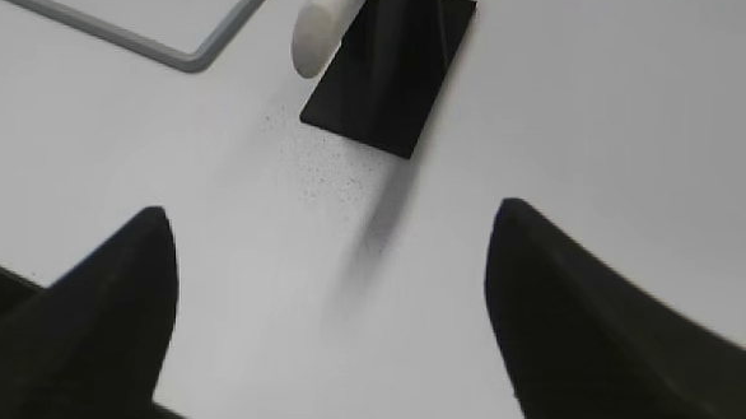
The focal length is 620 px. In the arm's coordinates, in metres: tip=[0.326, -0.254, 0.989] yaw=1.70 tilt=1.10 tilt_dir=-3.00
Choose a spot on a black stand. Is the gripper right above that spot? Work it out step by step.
Black stand: at (396, 82)
Where the gripper would land: below the image
Gap right in the image ~ 0.042 m
Gap up in the image ~ 0.223 m
Image right, in the arm's axes = (cos(yaw), sin(yaw)) = (cos(1.70), sin(1.70)) = (-0.129, 0.992)
Image up, in the arm's axes = (-sin(yaw), cos(yaw)) = (-0.992, -0.129)
Move = gap right * image right + gap up * image up = 0.042 * (-0.129, 0.992) + 0.223 * (-0.992, -0.129) = (-0.227, 0.013) m
Goal = tip + move = (0.326, -0.254) + (-0.227, 0.013) = (0.099, -0.241) m
Distance to move = sqrt((-0.227)**2 + 0.013**2) = 0.227 m
Lined up (within 0.02 m)? 0.227 >= 0.02, so no
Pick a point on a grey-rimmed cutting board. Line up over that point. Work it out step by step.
Grey-rimmed cutting board: at (205, 50)
Where the gripper would land: below the image
Gap right in the image ~ -0.089 m
Gap up in the image ~ 0.260 m
Image right, in the arm's axes = (cos(yaw), sin(yaw)) = (cos(1.70), sin(1.70)) = (-0.129, 0.992)
Image up, in the arm's axes = (-sin(yaw), cos(yaw)) = (-0.992, -0.129)
Move = gap right * image right + gap up * image up = -0.089 * (-0.129, 0.992) + 0.260 * (-0.992, -0.129) = (-0.246, -0.122) m
Goal = tip + move = (0.326, -0.254) + (-0.246, -0.122) = (0.080, -0.376) m
Distance to move = sqrt((-0.246)**2 + (-0.122)**2) = 0.275 m
Lined up already (within 0.02 m)? 0.275 >= 0.02, so no
